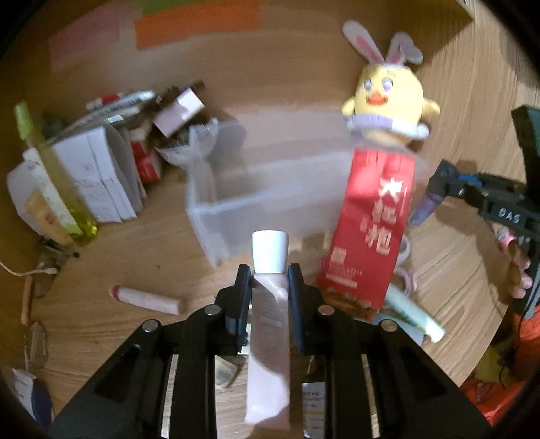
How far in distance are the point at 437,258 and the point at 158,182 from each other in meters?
0.41

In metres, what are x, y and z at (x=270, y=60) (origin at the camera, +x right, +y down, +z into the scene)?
(0.001, -0.284, 0.295)

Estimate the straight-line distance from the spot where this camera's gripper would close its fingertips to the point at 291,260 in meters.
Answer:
0.07

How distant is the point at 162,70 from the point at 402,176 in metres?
0.37

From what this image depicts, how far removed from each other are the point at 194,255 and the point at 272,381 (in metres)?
0.16

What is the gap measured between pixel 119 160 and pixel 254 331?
0.778 ft

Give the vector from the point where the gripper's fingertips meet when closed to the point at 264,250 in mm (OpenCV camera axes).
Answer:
(-3, -17, -13)

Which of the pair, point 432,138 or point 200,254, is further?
point 432,138

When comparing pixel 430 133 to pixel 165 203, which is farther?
pixel 430 133

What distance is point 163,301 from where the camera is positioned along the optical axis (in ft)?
0.50

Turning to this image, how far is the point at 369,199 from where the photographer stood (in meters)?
0.15

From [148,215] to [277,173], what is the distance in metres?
0.19

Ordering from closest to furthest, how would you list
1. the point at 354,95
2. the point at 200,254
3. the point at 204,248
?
the point at 204,248, the point at 200,254, the point at 354,95

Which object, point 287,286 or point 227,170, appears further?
point 227,170

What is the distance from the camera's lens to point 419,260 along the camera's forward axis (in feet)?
0.62

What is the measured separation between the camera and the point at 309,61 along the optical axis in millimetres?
313

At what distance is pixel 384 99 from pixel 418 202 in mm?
192

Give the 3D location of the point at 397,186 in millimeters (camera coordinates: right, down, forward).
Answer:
(97, -24, 135)

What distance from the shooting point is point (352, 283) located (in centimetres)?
14.0

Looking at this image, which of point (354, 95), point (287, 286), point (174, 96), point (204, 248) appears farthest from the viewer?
point (354, 95)

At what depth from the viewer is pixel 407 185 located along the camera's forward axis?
0.428 ft

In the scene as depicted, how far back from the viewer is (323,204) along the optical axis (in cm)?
17.9

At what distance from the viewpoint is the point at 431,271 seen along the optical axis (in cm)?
17.8

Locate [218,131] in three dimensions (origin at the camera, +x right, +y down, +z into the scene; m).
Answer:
(-0.068, -0.115, 0.252)

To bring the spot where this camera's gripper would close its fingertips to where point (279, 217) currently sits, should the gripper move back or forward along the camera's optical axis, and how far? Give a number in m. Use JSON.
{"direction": "forward", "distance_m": 0.044}

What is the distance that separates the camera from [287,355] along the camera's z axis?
83 millimetres

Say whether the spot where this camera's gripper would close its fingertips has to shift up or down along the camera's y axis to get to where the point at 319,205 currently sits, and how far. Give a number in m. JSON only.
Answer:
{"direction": "up", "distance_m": 0.046}
